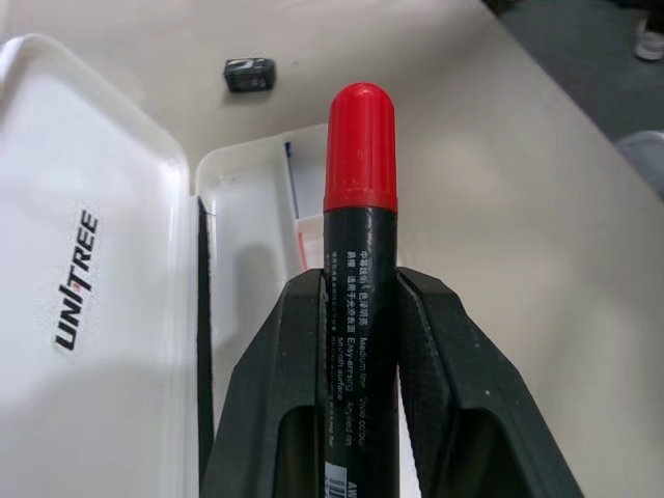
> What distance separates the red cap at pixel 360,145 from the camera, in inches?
The red cap at pixel 360,145 sits about 3.8 inches away.
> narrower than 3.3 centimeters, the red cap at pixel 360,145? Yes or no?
yes
